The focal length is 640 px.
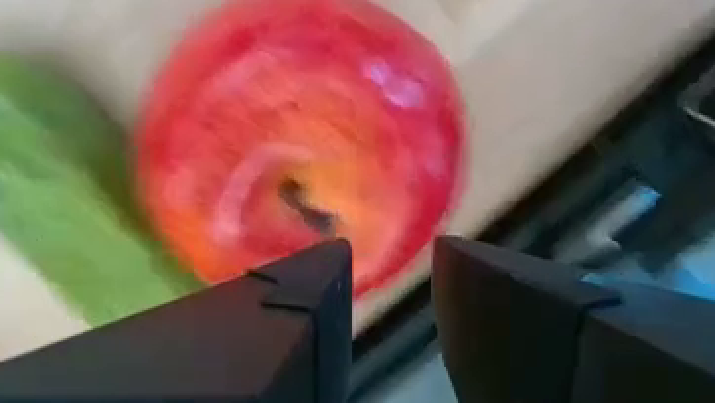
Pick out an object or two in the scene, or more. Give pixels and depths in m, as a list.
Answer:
- green fruit (46,202): 0.174 m
- red apple (303,135): 0.150 m

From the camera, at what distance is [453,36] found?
0.689 feet

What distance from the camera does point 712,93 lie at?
205 millimetres

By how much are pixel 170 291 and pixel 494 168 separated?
0.396 ft

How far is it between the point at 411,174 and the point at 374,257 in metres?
0.024

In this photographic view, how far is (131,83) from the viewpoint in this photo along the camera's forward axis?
198 mm

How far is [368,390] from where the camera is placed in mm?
264

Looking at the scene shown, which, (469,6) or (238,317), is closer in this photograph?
(238,317)

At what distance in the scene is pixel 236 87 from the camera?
0.480ft

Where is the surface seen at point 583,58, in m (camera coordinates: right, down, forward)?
(0.078, -0.050, 0.221)

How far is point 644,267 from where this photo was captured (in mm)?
218

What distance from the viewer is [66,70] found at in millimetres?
193

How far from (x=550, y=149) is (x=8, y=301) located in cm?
20.3

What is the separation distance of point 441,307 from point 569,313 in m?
0.029

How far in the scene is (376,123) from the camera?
0.152 meters

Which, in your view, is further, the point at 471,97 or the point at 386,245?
the point at 471,97

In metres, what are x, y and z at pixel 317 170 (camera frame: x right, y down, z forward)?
(-0.010, -0.008, 0.154)

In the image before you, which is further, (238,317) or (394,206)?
(394,206)
